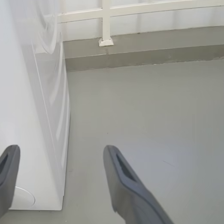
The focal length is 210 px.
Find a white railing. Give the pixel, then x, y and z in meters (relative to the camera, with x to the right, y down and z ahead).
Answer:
(166,2), at (0.219, -0.457, 0.963)

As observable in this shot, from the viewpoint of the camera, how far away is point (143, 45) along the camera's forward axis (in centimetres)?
102.0

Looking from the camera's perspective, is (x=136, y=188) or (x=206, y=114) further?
(x=206, y=114)

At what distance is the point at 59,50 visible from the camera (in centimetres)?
50.0

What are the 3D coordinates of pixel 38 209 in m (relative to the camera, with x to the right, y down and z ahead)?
(-0.163, 0.225, 0.452)

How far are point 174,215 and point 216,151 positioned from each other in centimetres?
23.2

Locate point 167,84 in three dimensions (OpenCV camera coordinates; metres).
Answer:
(0.203, -0.104, 0.890)

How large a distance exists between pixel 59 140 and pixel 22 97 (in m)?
0.195

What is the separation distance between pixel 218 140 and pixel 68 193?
0.432 m

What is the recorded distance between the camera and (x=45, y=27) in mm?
345

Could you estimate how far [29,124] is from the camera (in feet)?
0.912

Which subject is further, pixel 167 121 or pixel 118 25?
pixel 118 25

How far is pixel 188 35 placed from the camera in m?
1.088

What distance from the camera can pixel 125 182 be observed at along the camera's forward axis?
81 millimetres

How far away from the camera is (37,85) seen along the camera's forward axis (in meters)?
0.273

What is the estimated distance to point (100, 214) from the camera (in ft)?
1.529

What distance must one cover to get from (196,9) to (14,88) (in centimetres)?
106.5
